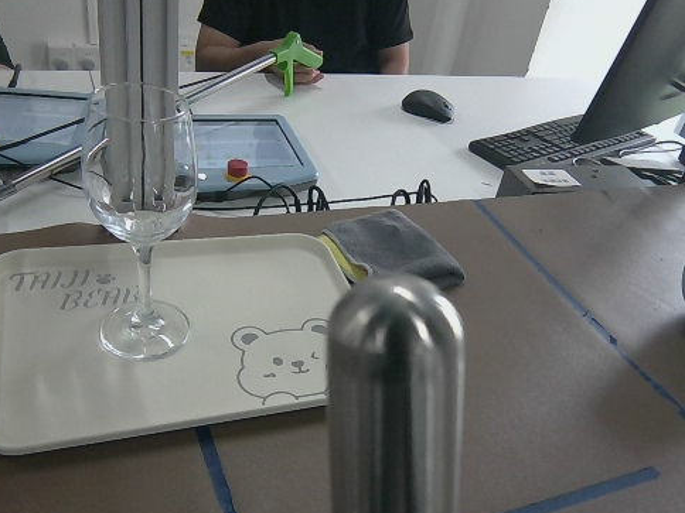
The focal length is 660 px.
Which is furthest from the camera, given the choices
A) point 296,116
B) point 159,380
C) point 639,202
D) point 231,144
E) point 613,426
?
point 296,116

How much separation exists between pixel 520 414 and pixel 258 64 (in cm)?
84.9

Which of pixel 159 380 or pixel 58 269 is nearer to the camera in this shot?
pixel 159 380

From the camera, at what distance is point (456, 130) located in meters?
1.28

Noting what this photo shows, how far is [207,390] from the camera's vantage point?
492mm

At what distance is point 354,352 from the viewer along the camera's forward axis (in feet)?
0.33

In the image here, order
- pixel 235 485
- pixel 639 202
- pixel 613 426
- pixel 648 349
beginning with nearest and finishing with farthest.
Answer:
pixel 235 485 → pixel 613 426 → pixel 648 349 → pixel 639 202

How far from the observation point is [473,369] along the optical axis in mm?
561

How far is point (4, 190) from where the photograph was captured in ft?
2.71

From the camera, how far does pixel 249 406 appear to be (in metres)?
0.48

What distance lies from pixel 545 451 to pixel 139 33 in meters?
0.46

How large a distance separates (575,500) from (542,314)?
21.8 cm

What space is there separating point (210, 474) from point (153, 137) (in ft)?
0.74

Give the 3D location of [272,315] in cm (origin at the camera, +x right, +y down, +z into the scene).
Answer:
(-6.1, 5.2, 57.5)

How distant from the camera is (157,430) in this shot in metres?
0.45

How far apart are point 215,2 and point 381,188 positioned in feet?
2.54

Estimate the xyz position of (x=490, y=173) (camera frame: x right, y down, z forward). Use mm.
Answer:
(256, -144, 1142)

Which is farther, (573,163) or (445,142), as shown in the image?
(445,142)

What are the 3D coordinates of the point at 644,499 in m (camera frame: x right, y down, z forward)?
(0.221, 0.178, 0.474)

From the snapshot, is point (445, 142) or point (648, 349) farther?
point (445, 142)

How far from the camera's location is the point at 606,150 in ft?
4.16

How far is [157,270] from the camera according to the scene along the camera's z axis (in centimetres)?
60.4

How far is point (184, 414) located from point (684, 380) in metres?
0.44
